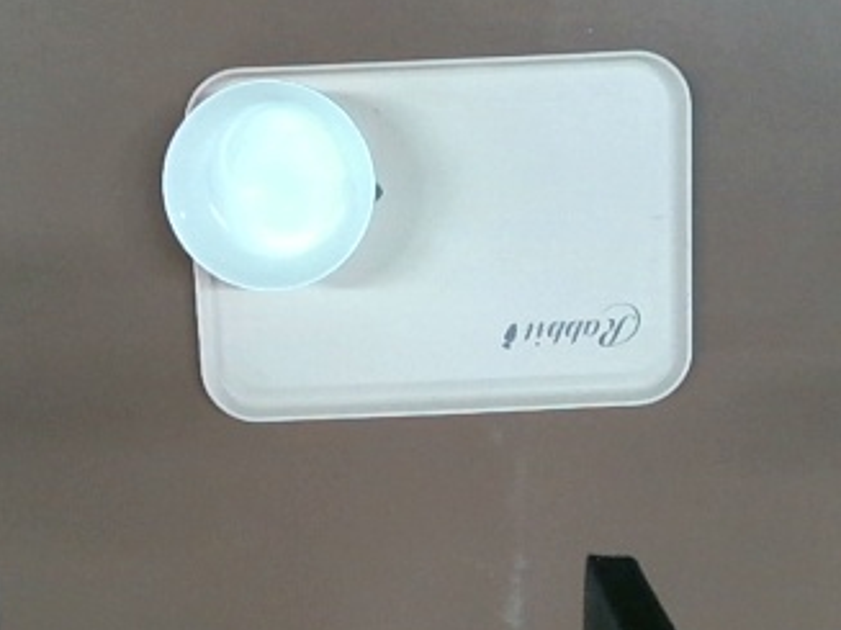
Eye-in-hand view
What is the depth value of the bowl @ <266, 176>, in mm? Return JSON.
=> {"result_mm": 592}
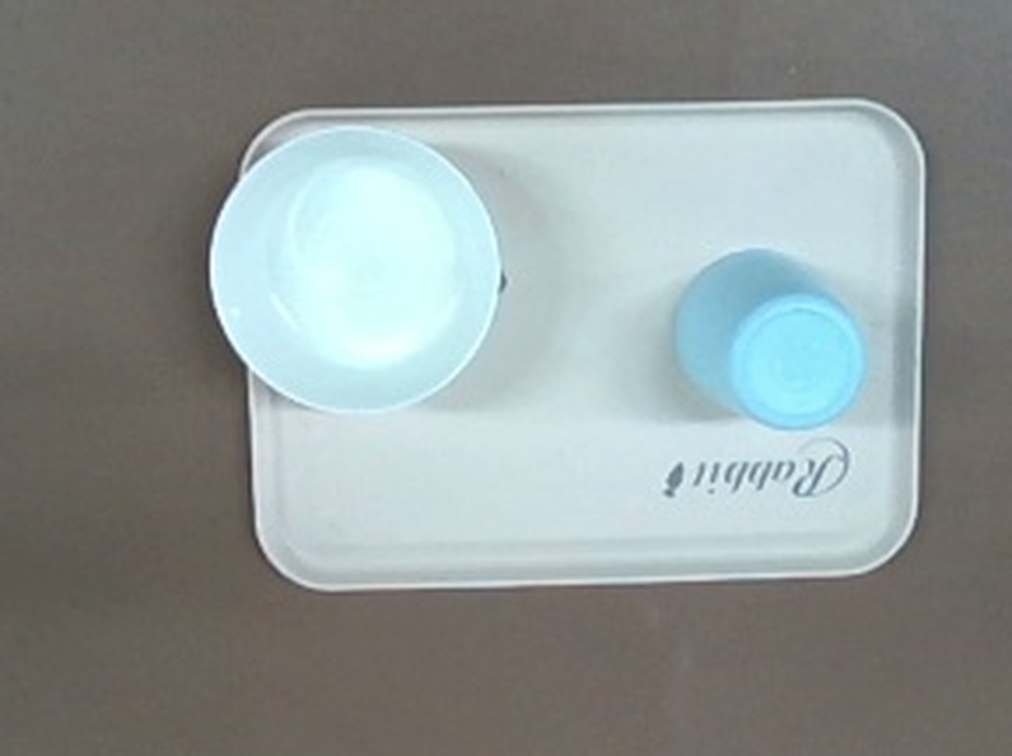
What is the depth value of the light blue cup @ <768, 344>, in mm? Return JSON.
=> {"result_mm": 537}
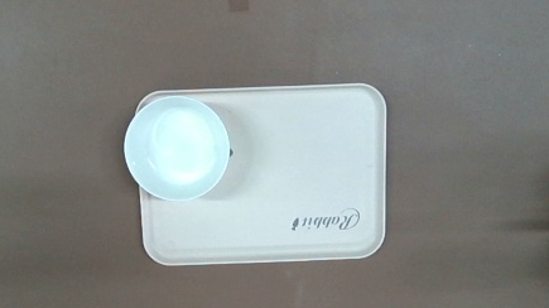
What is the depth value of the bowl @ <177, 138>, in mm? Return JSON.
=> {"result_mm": 585}
